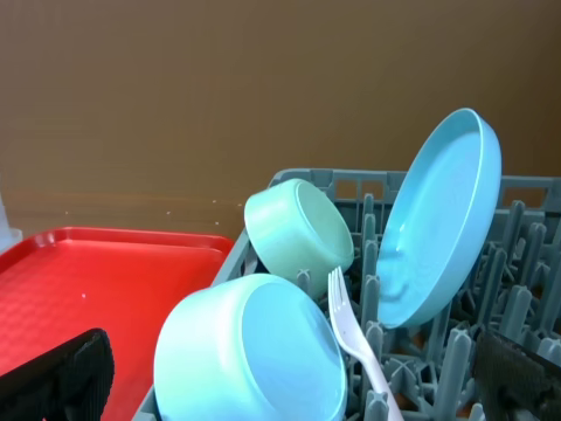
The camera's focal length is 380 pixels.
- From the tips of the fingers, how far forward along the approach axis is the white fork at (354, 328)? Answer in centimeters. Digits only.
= 11.3
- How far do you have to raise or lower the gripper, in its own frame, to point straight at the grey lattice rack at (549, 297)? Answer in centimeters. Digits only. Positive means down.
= 13.8
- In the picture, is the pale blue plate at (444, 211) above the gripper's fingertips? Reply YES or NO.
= YES
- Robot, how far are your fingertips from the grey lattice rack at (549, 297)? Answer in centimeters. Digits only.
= 33.2
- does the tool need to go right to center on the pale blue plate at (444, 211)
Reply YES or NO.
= YES
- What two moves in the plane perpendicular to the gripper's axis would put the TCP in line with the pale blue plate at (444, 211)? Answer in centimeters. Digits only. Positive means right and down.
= 13.4, 7.1
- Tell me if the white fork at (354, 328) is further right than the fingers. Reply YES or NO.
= YES
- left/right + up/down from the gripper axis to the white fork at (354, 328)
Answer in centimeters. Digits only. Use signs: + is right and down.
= 3.8, 9.4
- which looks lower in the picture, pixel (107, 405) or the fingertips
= pixel (107, 405)
